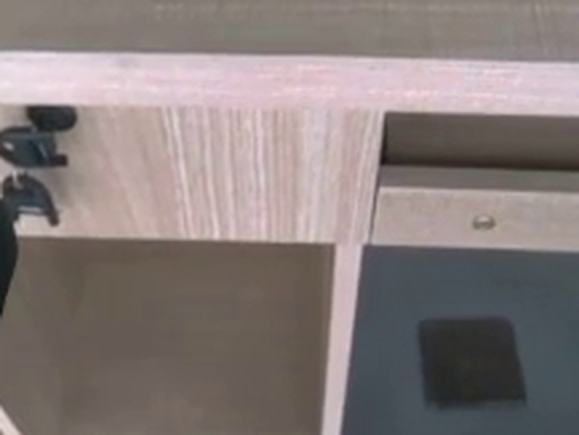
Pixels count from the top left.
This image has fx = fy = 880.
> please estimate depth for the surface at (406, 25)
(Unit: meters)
0.321
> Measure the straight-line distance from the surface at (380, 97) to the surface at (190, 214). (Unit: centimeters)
12.2
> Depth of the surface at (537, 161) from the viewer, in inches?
15.8
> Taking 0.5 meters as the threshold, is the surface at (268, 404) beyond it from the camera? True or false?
True
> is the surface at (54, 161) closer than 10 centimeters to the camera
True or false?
False
